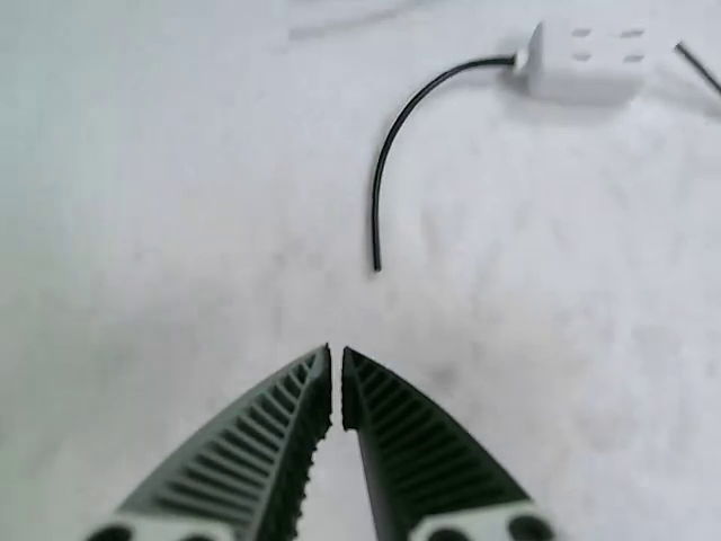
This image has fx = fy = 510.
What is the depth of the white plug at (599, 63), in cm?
19.1
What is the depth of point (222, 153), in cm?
19.8
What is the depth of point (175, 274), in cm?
19.4
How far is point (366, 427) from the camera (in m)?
0.097
